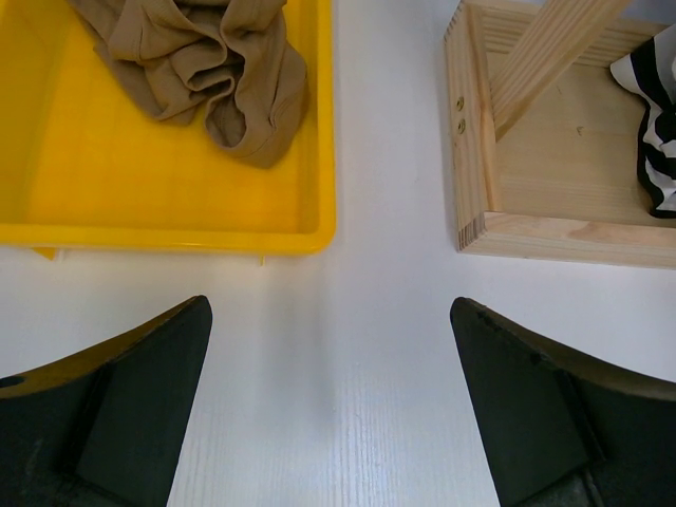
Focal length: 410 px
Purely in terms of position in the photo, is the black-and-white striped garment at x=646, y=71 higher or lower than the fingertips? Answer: higher
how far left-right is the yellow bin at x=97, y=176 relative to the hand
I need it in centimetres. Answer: left 18.9
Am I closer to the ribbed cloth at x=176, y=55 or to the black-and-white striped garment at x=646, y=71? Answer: ribbed cloth
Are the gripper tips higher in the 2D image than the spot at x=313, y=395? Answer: yes
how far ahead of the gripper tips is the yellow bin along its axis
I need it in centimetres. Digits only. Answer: 17.2
